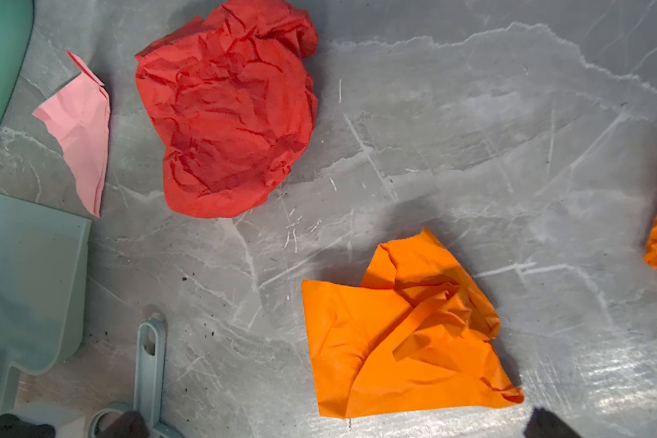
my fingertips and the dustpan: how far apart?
approximately 332 mm
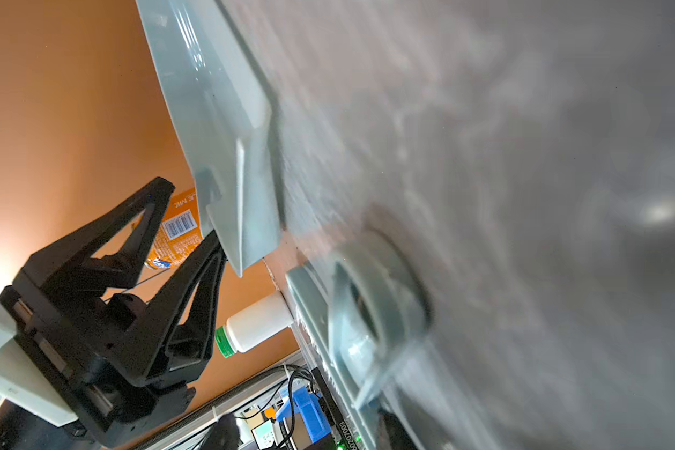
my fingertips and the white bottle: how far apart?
approximately 422 mm
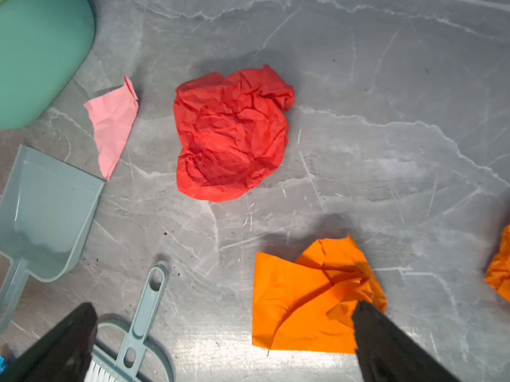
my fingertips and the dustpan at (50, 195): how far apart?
approximately 298 mm
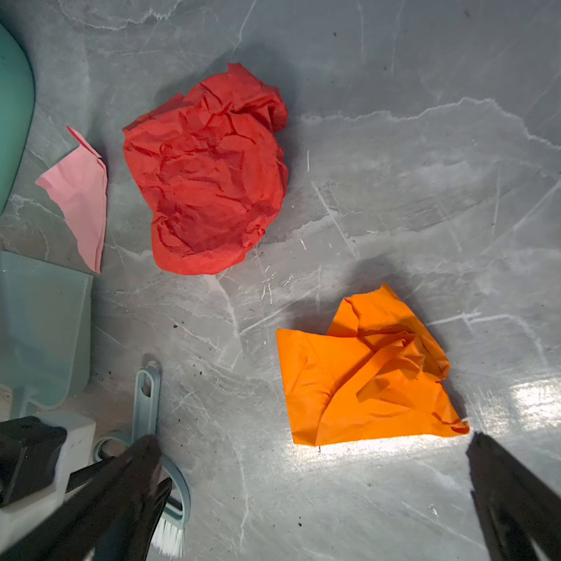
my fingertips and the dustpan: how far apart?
approximately 343 mm
